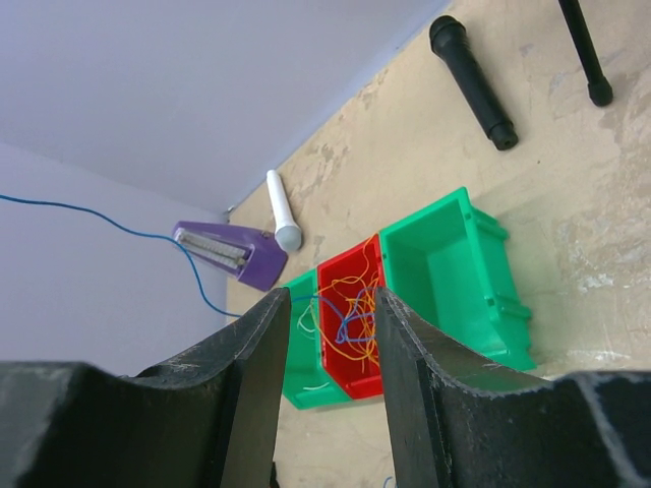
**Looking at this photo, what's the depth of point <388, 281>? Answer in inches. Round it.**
18 in.

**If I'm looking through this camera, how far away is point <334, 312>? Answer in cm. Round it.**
Roughly 54 cm.

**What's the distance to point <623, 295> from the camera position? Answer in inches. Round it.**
Maybe 14 in.

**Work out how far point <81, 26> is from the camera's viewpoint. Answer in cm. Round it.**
I'd say 64 cm.

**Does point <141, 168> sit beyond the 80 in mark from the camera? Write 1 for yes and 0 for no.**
0

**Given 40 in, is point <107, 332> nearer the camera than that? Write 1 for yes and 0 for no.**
1

